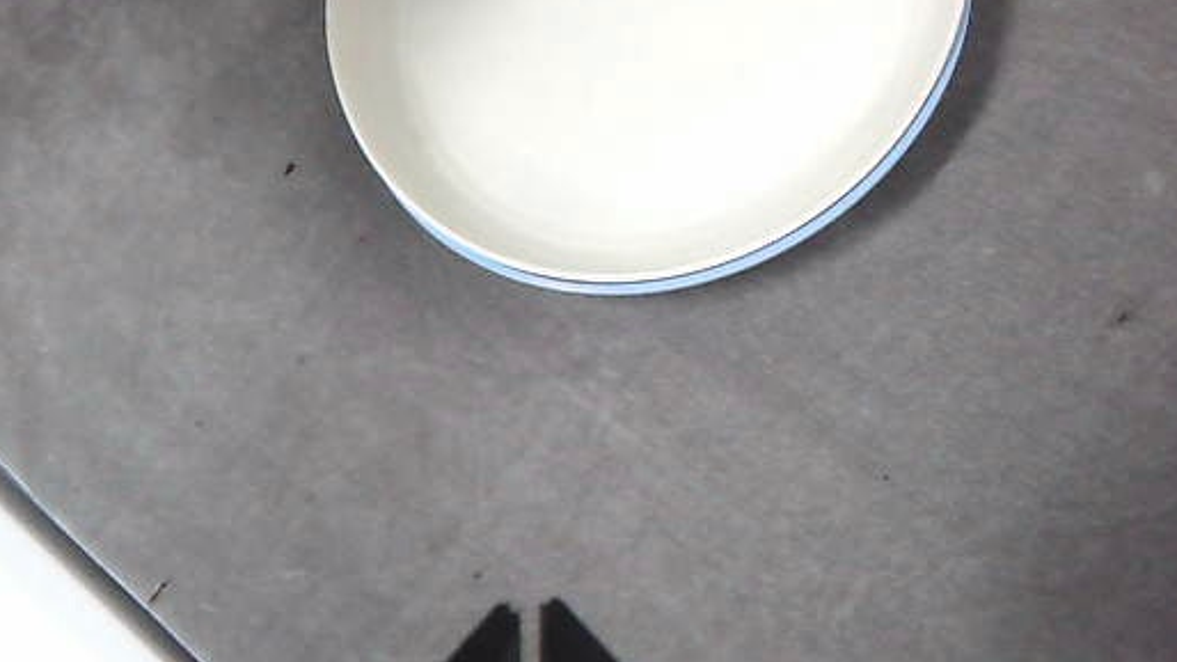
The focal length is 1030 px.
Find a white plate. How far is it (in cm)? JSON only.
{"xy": [630, 60], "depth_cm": 34.9}
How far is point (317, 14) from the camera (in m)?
0.40
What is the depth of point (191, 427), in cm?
36.9
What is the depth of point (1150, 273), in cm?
29.4
